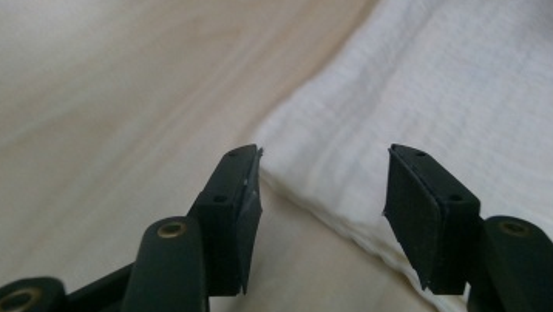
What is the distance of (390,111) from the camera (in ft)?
0.56

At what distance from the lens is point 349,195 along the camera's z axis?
146mm

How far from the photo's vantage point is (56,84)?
0.510ft

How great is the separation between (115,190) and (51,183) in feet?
0.08

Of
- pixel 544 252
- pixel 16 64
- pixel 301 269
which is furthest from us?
pixel 16 64

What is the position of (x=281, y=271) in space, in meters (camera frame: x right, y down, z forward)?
(0.002, 0.045, 0.133)

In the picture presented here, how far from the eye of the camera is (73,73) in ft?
0.52

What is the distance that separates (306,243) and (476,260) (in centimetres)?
7.7

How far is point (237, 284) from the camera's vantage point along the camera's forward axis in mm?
78

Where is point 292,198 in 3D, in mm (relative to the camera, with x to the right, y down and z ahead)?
(7, 18, 145)

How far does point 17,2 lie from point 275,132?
147 millimetres

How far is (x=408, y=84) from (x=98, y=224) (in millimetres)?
162

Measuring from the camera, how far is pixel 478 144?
0.17 meters

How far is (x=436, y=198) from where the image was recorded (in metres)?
0.07

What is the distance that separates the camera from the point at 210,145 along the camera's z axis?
5.98 inches

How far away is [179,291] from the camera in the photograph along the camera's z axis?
2.16 inches

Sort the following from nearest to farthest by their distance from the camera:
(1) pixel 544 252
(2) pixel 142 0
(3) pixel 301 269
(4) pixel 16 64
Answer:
1. (1) pixel 544 252
2. (3) pixel 301 269
3. (4) pixel 16 64
4. (2) pixel 142 0

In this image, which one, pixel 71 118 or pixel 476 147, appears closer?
pixel 71 118

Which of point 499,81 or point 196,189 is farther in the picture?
point 499,81

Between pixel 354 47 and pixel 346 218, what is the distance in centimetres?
9.3

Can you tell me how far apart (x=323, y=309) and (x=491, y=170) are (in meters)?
0.11

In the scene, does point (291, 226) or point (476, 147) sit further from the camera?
point (476, 147)

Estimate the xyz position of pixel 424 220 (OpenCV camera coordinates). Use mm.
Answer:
(35, 15, 77)
